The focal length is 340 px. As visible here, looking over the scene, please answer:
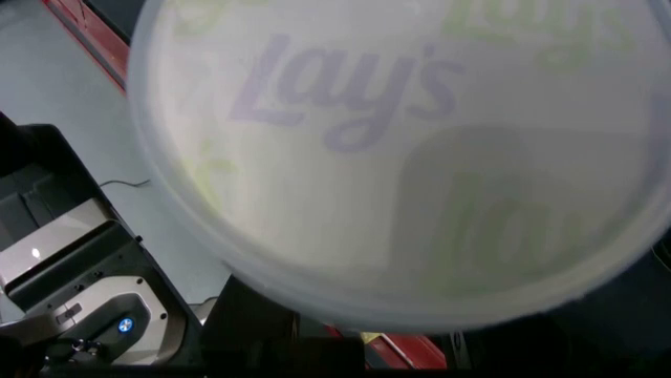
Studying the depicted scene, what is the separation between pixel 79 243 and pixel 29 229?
7.2cm

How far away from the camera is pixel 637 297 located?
25.1 centimetres

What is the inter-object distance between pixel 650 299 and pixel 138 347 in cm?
48.7

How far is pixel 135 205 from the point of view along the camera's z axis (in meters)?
1.387

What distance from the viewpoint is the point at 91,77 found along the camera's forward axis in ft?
5.505

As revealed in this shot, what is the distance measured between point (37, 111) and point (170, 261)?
1.104 metres

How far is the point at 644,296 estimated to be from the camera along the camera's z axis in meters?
0.251

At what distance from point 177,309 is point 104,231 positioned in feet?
0.530

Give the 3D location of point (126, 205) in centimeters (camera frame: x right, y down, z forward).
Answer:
(-84.9, 6.7, 139.1)

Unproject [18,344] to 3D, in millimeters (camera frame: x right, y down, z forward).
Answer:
(-343, 169, 371)

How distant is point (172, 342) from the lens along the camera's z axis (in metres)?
0.394

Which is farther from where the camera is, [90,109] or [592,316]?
[90,109]

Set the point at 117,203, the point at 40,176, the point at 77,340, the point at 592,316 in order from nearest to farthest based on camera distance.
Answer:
the point at 592,316
the point at 77,340
the point at 40,176
the point at 117,203

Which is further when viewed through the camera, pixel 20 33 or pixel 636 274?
pixel 20 33

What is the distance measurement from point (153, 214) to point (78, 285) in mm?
995

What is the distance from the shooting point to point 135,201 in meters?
1.393

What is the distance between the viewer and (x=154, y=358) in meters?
0.384

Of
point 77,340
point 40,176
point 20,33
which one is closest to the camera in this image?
point 77,340

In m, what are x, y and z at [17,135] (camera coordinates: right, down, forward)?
(-0.457, -0.076, 0.491)

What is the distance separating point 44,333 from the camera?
39.1cm

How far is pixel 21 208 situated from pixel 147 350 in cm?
28.3

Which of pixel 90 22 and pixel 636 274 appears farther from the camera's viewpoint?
pixel 90 22

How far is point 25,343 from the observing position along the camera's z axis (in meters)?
0.375
